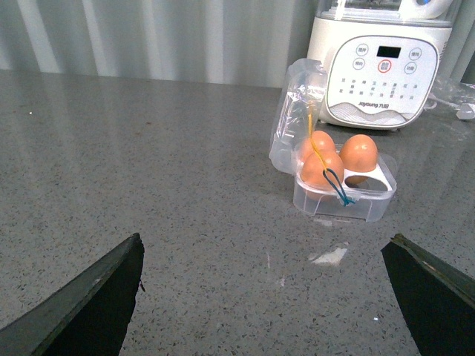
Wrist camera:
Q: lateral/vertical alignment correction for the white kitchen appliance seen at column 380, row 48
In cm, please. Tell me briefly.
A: 19.9 centimeters to the right and 2.5 centimeters up, roughly.
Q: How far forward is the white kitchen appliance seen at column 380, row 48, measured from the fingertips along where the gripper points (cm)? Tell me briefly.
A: Around 38.8 centimeters to go.
